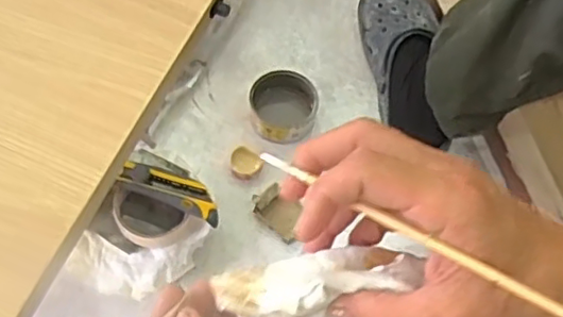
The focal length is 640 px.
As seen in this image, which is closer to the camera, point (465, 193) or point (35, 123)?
point (465, 193)

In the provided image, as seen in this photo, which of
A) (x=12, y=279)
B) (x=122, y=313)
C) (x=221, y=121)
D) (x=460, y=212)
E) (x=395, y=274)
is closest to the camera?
(x=460, y=212)

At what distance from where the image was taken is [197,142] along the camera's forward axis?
817mm

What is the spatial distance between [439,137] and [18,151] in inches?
19.37

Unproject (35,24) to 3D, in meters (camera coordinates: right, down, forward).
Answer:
(-0.174, -0.095, 0.444)

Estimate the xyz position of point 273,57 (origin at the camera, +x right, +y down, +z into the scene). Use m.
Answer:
(-0.011, -0.138, 0.878)

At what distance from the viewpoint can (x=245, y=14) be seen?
0.898 metres

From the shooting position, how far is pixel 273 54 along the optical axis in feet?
2.887

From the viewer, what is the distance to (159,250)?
68.0cm

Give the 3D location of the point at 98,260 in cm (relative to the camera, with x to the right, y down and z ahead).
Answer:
(-19.7, 10.9, 67.5)

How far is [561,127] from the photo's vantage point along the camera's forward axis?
1.290 metres

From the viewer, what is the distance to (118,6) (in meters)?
0.453

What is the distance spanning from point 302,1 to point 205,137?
253mm

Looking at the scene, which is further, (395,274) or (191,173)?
(191,173)

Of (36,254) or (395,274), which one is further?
(36,254)

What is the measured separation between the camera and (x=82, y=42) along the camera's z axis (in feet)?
1.437

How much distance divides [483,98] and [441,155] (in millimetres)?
400

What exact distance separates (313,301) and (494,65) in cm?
42.8

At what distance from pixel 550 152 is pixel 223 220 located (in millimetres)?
815

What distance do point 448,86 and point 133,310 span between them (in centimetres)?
41.6

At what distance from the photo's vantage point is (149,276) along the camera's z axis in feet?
2.209

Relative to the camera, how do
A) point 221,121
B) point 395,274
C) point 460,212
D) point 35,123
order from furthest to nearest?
point 221,121
point 35,123
point 395,274
point 460,212

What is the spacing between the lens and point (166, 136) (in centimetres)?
81.1
